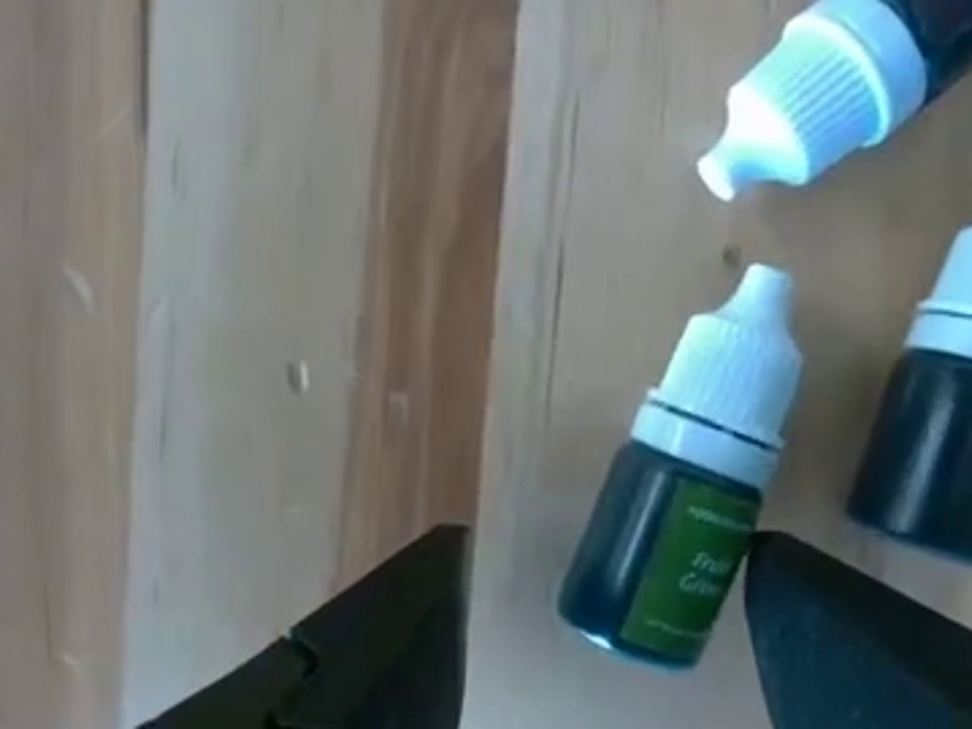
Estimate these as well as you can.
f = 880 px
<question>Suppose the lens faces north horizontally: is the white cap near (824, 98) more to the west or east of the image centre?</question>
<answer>East</answer>
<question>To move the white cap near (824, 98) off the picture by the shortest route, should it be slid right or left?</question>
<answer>Right</answer>
